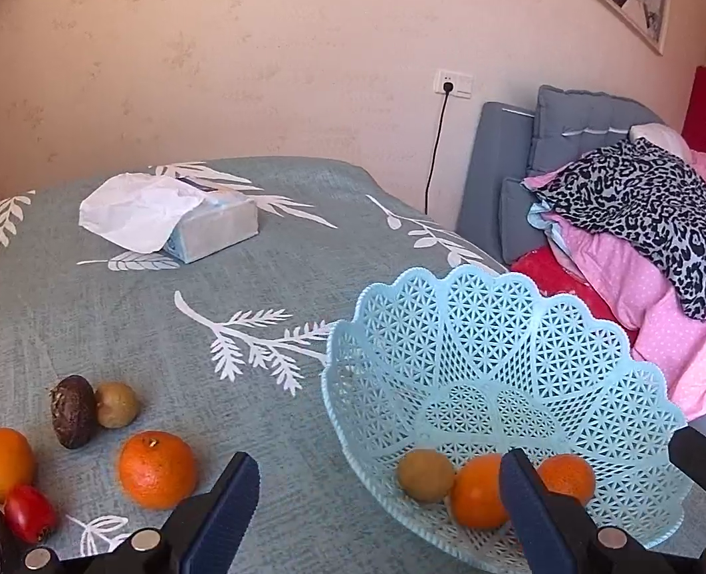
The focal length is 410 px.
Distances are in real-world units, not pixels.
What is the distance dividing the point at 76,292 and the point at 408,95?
125.5 centimetres

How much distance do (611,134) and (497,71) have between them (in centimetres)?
63.0

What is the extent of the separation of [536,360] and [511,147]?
4.707ft

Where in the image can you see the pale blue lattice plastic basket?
[490,336]

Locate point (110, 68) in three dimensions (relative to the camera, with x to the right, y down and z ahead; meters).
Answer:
(-0.611, -0.577, 0.795)

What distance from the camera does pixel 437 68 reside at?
1277 millimetres

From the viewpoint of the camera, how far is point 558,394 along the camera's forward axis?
253mm

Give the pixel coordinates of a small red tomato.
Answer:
(29, 513)

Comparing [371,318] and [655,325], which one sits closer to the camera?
[371,318]

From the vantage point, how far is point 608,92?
70.28 inches

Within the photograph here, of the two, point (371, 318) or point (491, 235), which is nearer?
point (371, 318)

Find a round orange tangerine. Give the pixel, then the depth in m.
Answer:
[157,469], 0.155 m

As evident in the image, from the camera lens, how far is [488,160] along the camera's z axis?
148.9 cm

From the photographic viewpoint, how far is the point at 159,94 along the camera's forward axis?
35.57 inches

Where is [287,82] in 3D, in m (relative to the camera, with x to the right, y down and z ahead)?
(-0.192, -0.596, 1.070)

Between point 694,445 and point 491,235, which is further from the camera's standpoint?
point 491,235

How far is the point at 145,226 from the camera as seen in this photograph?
0.326m

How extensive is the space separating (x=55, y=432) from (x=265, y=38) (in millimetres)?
1111

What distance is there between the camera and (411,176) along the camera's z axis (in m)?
1.466

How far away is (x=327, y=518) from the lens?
0.568 ft
